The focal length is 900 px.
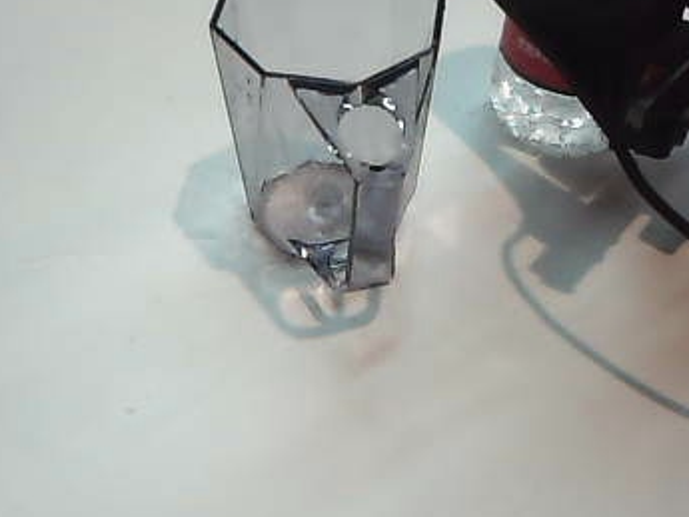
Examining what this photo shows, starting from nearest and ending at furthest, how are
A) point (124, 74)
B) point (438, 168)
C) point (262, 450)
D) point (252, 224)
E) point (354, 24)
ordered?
point (262, 450) < point (354, 24) < point (252, 224) < point (438, 168) < point (124, 74)

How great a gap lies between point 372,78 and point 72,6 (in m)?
0.26

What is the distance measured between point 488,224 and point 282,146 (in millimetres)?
115

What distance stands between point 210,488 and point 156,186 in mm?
146

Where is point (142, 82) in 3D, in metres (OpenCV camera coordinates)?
(-0.099, -0.087, 0.441)

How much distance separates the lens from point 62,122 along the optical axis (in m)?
0.42

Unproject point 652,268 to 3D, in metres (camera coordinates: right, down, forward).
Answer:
(0.124, 0.004, 0.376)

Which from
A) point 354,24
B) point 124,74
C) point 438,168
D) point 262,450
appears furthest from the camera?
point 124,74

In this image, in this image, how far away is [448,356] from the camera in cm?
34.6

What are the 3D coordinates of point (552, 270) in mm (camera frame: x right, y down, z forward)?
(84, 5, 374)

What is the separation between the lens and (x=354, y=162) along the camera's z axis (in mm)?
281

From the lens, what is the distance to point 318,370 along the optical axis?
33.9 centimetres

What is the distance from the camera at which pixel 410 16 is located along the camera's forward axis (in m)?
0.33

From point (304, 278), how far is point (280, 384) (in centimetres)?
5.1

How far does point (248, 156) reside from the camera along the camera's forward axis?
0.33 m

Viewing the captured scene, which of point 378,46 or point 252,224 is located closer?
point 378,46

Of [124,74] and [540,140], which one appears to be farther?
[124,74]

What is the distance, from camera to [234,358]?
1.119 ft

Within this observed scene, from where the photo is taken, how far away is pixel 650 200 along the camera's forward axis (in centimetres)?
39.7

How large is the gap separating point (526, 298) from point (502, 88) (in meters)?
0.10

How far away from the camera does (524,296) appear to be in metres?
0.36

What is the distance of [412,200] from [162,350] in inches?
5.02

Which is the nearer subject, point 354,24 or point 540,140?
point 354,24
